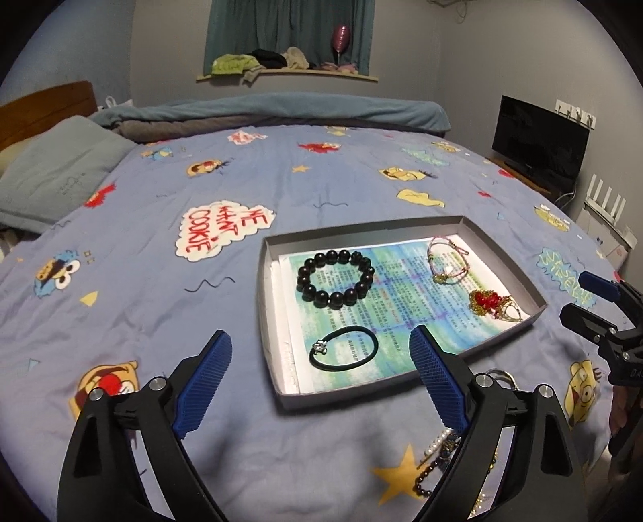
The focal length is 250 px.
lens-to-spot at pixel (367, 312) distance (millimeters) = 240
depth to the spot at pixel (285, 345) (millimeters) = 210
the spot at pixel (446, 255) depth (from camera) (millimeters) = 308
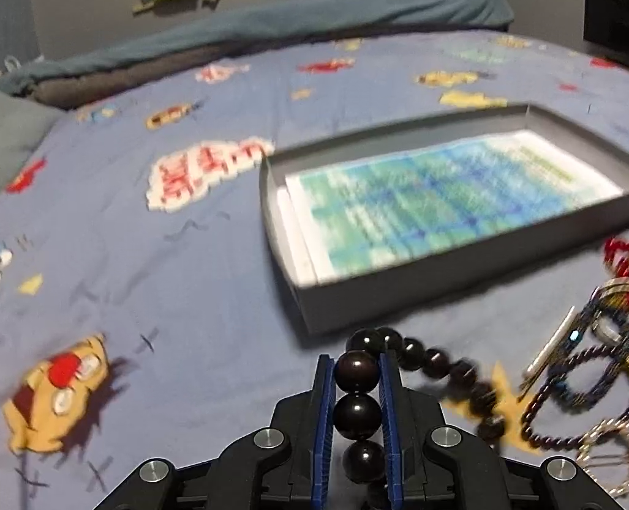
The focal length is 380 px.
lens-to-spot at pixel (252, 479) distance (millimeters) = 62
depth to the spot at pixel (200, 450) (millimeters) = 152
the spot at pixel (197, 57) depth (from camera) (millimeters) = 992
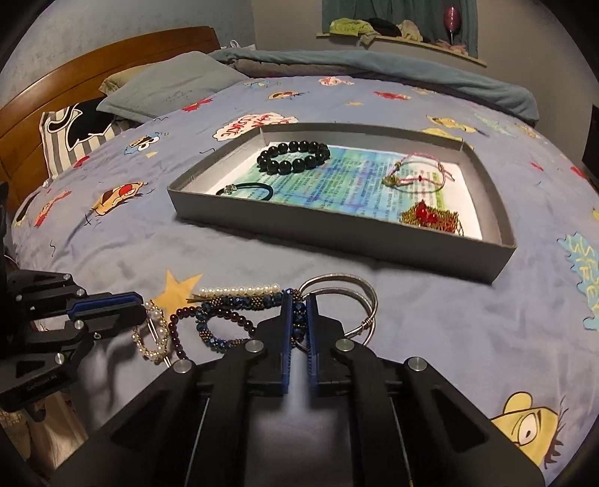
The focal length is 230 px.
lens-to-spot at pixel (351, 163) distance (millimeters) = 255
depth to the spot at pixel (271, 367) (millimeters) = 72
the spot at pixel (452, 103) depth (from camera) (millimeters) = 565
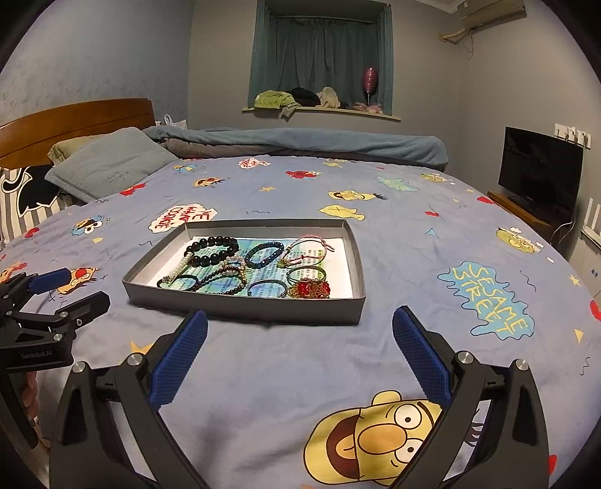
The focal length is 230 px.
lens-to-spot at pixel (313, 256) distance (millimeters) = 335
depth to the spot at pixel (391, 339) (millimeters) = 198
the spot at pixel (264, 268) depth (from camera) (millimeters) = 320
